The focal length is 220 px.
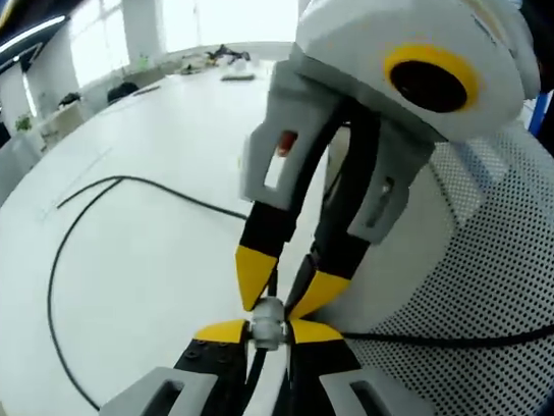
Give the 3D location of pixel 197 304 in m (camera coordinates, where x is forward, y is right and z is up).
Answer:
(0.200, -0.084, -0.101)

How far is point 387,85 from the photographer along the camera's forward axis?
5.2 cm

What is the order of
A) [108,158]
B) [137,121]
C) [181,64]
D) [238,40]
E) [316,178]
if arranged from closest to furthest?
[316,178] < [108,158] < [137,121] < [181,64] < [238,40]

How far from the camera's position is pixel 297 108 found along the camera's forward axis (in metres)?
0.082

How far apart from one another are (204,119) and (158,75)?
2.214 m

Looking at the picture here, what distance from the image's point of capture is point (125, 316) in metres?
0.178

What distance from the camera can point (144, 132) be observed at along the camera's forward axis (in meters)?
0.508

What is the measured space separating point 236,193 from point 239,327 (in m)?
0.247

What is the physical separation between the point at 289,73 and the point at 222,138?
1.338ft

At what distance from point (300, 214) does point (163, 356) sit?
0.800ft

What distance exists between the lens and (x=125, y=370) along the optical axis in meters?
0.134

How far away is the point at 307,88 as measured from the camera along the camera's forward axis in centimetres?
7.9

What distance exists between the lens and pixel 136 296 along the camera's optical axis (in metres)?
0.198

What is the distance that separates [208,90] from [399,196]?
0.916m

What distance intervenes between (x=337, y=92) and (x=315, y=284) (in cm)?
9.0

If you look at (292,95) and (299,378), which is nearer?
(299,378)

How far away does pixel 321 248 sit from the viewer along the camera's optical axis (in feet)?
0.338

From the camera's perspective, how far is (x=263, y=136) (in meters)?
0.086

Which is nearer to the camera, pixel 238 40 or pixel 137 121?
pixel 137 121

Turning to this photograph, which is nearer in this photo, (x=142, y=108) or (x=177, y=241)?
(x=177, y=241)

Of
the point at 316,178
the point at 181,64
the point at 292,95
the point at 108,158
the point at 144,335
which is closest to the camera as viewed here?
the point at 292,95

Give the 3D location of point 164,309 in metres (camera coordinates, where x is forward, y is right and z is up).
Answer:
(0.192, -0.122, -0.109)

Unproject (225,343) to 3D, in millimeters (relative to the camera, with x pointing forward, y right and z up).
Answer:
(77, -21, -57)
